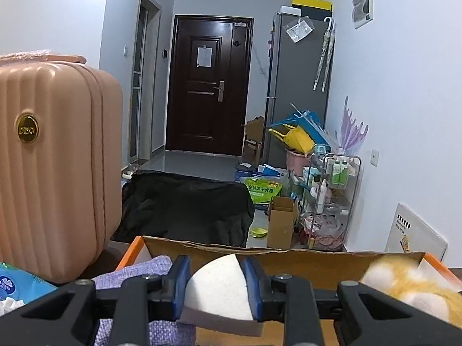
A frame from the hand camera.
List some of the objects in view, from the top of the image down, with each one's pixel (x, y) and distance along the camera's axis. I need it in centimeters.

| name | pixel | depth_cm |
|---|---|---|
| gray refrigerator | [293, 71] | 258.9 |
| cardboard box | [283, 215] | 196.1 |
| white router box | [408, 232] | 110.0 |

